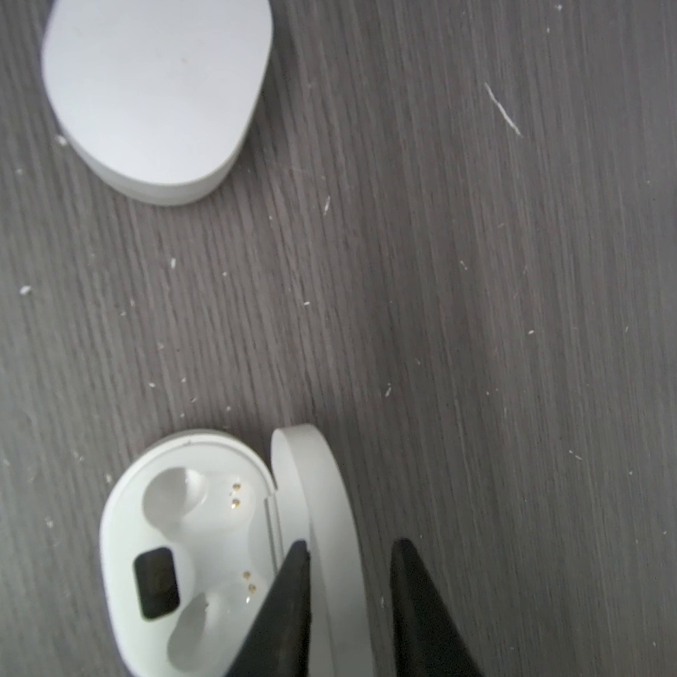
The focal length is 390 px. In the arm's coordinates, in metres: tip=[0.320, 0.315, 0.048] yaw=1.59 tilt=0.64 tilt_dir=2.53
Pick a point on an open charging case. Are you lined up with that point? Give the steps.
Open charging case: pixel (182, 546)
Spot straight below the gripper: (349, 560)
Error right in the image ≈ -0.036 m
Error up in the image ≈ 0.004 m
Image right, in the arm's axes = (cos(yaw), sin(yaw)) = (cos(1.59), sin(1.59)) = (-0.019, 1.000)
Image up, in the arm's axes = (-sin(yaw), cos(yaw)) = (-1.000, -0.019)
Move = error right × image right + error up × image up = -0.036 × (-0.019, 1.000) + 0.004 × (-1.000, -0.019) = (-0.003, -0.036) m
Target = tip + move = (0.320, 0.315) + (-0.003, -0.036) = (0.317, 0.279) m
Distance to move = √((-0.003)² + (-0.036)²) = 0.036 m
Lined up (within 0.02 m)? 0.036 ≥ 0.02, so no
